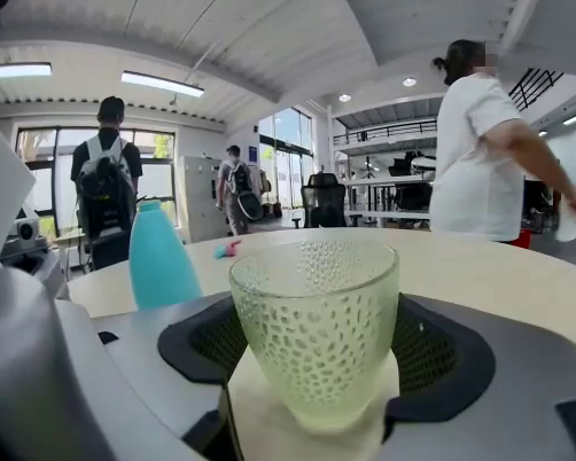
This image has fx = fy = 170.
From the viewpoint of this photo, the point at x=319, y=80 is two hundred eighteen centimetres away.
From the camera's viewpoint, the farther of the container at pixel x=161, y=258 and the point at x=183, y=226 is the point at x=183, y=226.
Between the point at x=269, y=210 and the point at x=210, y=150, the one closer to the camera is the point at x=210, y=150.
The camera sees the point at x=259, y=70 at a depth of two hundred five centimetres.
